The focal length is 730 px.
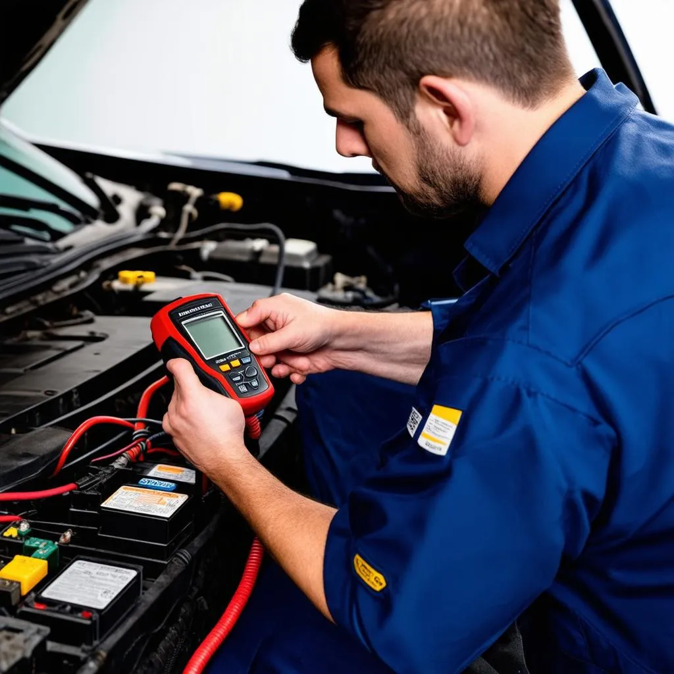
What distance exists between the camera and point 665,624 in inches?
30.3

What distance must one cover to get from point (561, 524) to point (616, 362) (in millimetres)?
159

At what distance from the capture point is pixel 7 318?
126cm

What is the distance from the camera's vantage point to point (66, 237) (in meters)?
1.60

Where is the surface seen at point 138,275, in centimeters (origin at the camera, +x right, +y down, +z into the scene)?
(-39, -12, 145)

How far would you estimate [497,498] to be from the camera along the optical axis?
0.68 m

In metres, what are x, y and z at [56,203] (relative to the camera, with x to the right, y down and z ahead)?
(-0.65, -0.31, 1.70)

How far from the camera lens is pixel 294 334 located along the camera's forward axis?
1.09 metres

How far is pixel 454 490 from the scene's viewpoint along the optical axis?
0.68 meters

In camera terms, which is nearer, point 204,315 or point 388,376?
point 204,315

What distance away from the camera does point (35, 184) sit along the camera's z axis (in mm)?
1745

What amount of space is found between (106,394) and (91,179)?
1054 millimetres

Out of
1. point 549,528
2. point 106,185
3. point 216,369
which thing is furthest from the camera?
point 106,185

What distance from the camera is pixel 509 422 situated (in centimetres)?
67

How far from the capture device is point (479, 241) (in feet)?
2.75

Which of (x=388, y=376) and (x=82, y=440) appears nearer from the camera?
(x=82, y=440)

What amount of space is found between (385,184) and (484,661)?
4.31 ft

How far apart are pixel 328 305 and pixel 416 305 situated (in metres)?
0.37

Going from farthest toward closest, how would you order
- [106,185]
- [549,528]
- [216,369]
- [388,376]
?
[106,185], [388,376], [216,369], [549,528]

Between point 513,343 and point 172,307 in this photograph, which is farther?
point 172,307

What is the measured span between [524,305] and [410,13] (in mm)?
325

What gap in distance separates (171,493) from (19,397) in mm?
333

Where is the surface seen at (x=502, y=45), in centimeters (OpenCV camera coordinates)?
(17, -30, 75)
